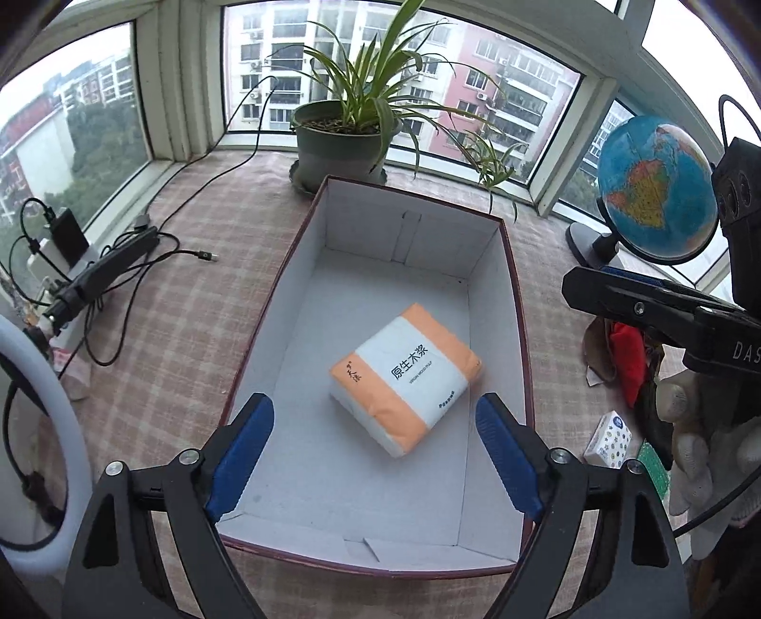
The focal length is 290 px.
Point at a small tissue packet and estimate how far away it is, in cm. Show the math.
Pixel: (405, 377)
Endpoints: (368, 340), (443, 415)
Size in pixels = √((443 - 368)² + (415 - 340)²) = 106 px
Actual size ≈ 8.3 cm
Distance = focal length · actual size / size in pixels = 290 · 8.3 / 106 = 22.7 cm
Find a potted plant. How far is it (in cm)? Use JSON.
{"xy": [345, 136], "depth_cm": 29.3}
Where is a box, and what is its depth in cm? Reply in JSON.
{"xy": [326, 499], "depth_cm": 19.8}
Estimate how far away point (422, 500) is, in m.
0.207
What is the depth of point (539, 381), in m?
0.291
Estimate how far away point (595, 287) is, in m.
0.097
